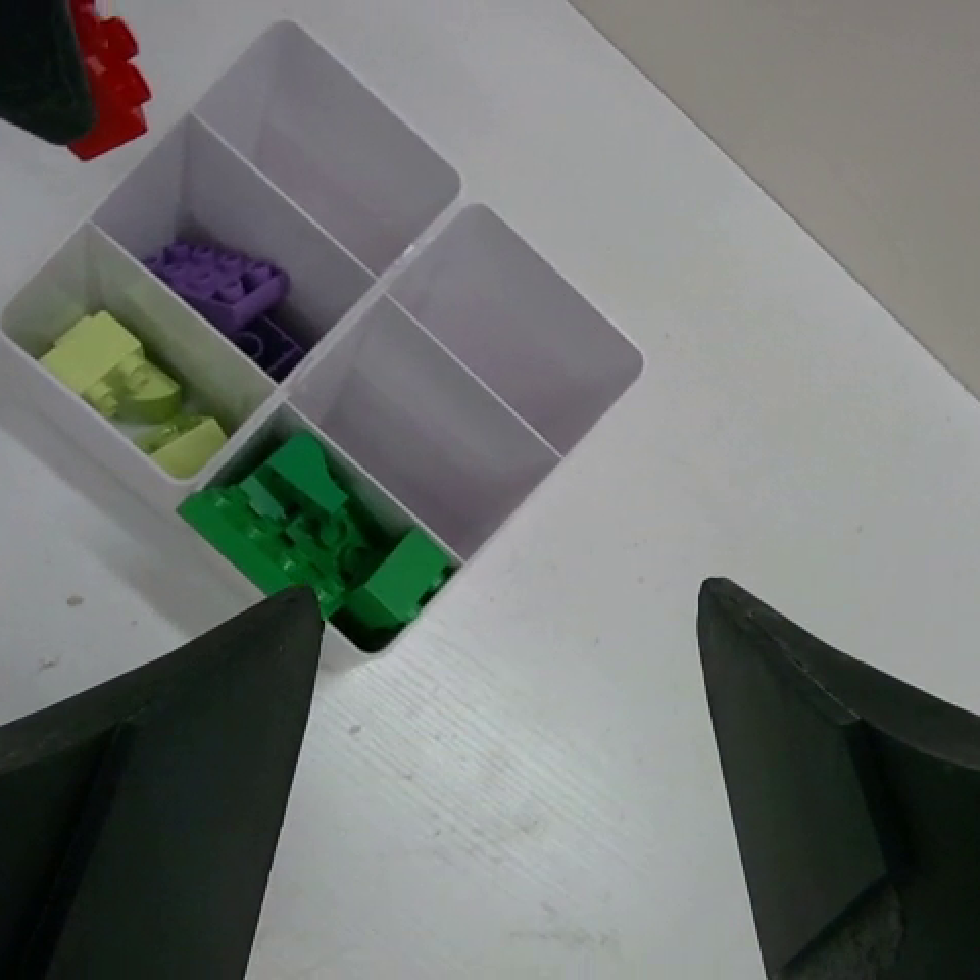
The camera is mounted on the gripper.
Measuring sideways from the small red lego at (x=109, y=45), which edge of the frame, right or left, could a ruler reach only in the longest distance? right
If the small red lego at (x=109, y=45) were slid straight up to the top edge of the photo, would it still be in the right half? no
